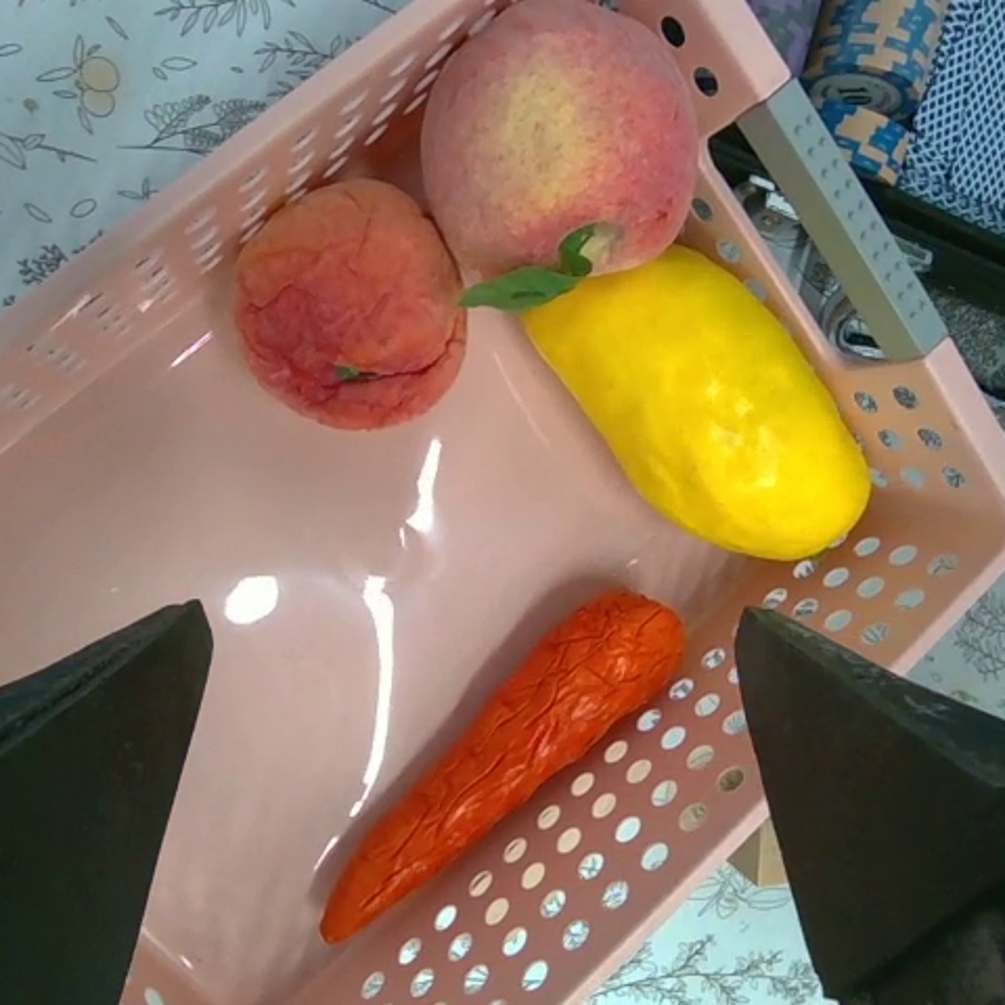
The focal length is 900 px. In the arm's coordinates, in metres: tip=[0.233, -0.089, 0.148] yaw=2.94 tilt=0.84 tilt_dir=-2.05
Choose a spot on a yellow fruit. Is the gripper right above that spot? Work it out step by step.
Yellow fruit: pixel (677, 361)
Going straight down, the gripper lands at: (346, 539)
Error right in the picture ≈ 0.085 m
Error up in the picture ≈ 0.053 m
Picture right, in the arm's axes = (cos(yaw), sin(yaw)) = (cos(2.94), sin(2.94)) = (-0.980, 0.200)
Picture up, in the arm's axes = (-sin(yaw), cos(yaw)) = (-0.200, -0.980)
Move = error right * picture right + error up * picture up = 0.085 * (-0.980, 0.200) + 0.053 * (-0.200, -0.980) = (-0.094, -0.035) m
New position = tip + move = (0.233, -0.089) + (-0.094, -0.035) = (0.139, -0.124) m
Distance to move = sqrt((-0.094)^2 + (-0.035)^2) = 0.100 m
Lined up (within 0.02 m)? 0.100 >= 0.02, so no
